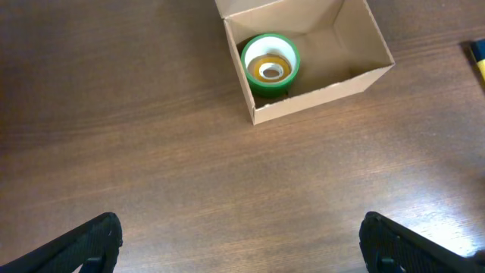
Q: To keep a napkin apart from the box at [330, 27], which side of the photo, left or right, should it be placed on?
A: left
Q: Of the two sideways gaps around the box at [330, 27], is the gap to the left border the larger one?
A: yes
